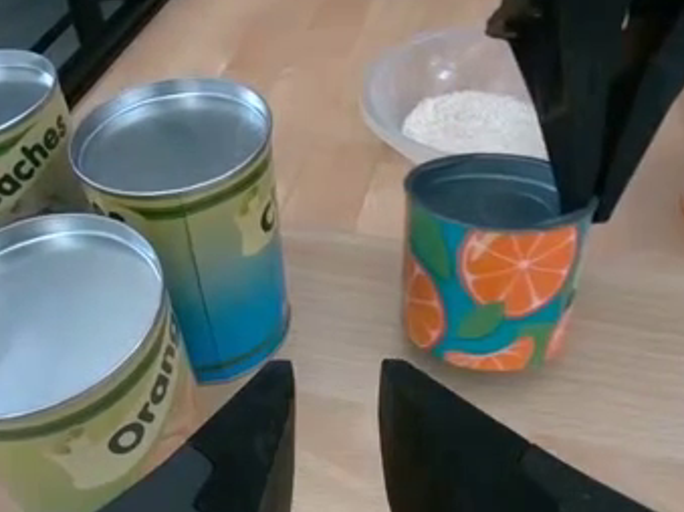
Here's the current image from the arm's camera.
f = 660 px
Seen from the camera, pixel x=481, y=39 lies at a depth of 451 mm.
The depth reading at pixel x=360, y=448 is 237 mm.
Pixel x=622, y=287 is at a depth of 291 mm.
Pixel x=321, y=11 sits 589 mm from the camera.
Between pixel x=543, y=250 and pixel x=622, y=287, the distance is 98 mm.
